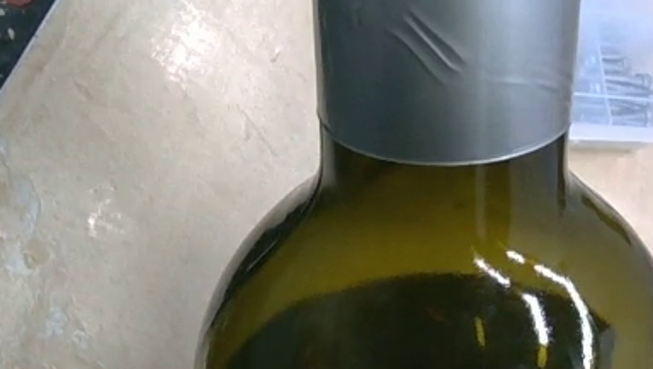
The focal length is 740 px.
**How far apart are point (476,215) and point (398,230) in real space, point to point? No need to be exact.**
Around 1 centimeter

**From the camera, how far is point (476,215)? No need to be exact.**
Around 8 centimeters

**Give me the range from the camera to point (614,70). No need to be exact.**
Around 29 centimeters

